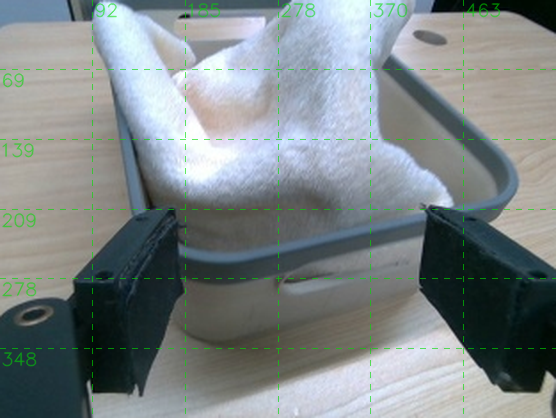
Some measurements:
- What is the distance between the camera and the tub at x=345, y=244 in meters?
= 0.159
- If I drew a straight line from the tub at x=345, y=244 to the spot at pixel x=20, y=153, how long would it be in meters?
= 0.267
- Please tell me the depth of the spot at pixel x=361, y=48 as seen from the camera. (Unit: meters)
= 0.157
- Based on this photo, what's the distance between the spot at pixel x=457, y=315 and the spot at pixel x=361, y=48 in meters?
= 0.112
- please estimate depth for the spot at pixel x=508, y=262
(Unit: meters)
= 0.074
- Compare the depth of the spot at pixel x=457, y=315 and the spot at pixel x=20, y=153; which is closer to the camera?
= spot at pixel x=457, y=315
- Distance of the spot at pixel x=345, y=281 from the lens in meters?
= 0.187
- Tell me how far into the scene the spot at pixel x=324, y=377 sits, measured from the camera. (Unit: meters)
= 0.206
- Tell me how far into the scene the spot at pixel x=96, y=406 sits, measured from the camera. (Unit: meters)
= 0.181
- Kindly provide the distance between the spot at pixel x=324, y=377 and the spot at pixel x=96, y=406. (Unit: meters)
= 0.115
